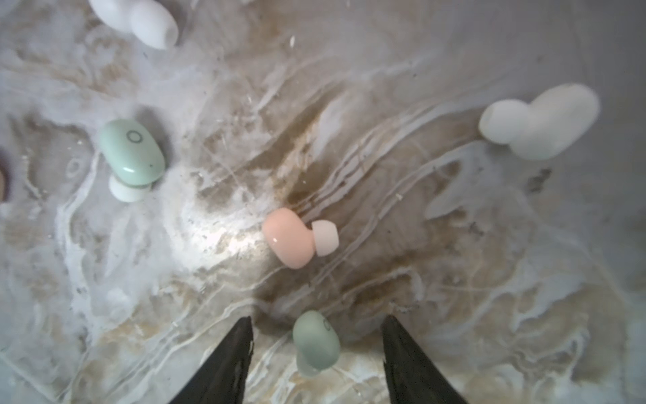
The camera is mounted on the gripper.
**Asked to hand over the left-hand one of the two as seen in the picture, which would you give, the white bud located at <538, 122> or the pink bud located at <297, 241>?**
the pink bud

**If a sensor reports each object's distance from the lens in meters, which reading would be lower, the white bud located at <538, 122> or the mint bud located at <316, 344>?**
the white bud

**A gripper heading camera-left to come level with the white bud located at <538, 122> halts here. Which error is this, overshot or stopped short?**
overshot

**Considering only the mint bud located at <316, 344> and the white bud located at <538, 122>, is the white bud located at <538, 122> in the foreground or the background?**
the foreground

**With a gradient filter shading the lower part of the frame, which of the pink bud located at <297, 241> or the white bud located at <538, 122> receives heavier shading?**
the pink bud

